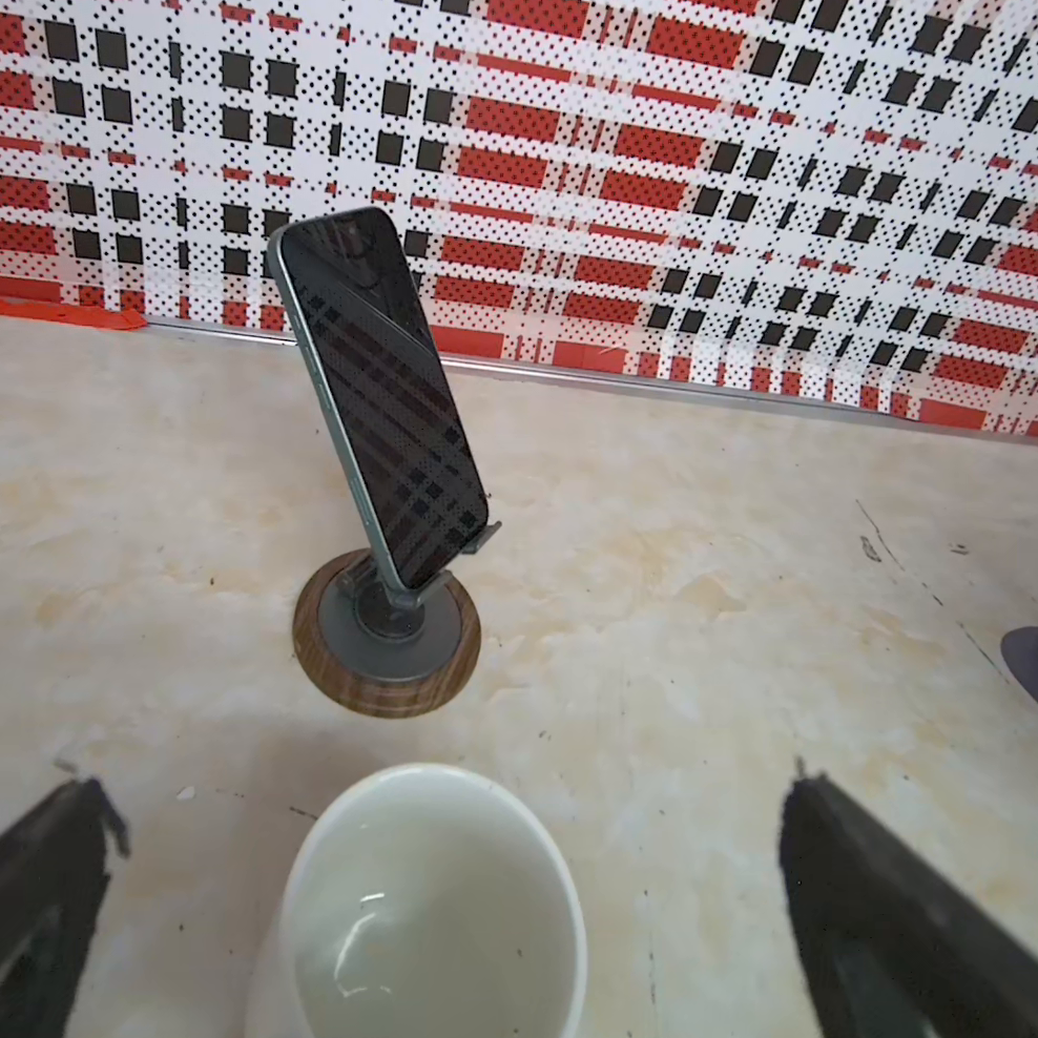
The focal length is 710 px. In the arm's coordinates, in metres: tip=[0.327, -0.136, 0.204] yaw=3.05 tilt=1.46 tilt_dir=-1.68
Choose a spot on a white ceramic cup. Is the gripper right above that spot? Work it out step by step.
White ceramic cup: at (390, 979)
Spot straight below the gripper: below the image
Gap right in the image: about 0.018 m
Gap up in the image: about 0.051 m
Image right, in the arm's axes = (cos(yaw), sin(yaw)) = (cos(3.05), sin(3.05)) = (-0.996, 0.091)
Image up, in the arm's axes = (-sin(yaw), cos(yaw)) = (-0.091, -0.996)
Move = gap right * image right + gap up * image up = 0.018 * (-0.996, 0.091) + 0.051 * (-0.091, -0.996) = (-0.023, -0.049) m
Target = tip + move = (0.327, -0.136) + (-0.023, -0.049) = (0.304, -0.185) m
Distance to move = sqrt((-0.023)^2 + (-0.049)^2) = 0.054 m
Lined up (within 0.02 m)? 0.054 >= 0.02, so no
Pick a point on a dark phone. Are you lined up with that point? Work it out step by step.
Dark phone: at (340, 265)
Spot straight below the gripper: below the image
Gap right in the image: about -0.036 m
Gap up in the image: about 0.218 m
Image right, in the arm's axes = (cos(yaw), sin(yaw)) = (cos(3.05), sin(3.05)) = (-0.996, 0.091)
Image up, in the arm's axes = (-sin(yaw), cos(yaw)) = (-0.091, -0.996)
Move = gap right * image right + gap up * image up = -0.036 * (-0.996, 0.091) + 0.218 * (-0.091, -0.996) = (0.016, -0.220) m
Target = tip + move = (0.327, -0.136) + (0.016, -0.220) = (0.343, -0.356) m
Distance to move = sqrt(0.016^2 + (-0.220)^2) = 0.221 m
Lined up (within 0.02 m)? 0.221 >= 0.02, so no
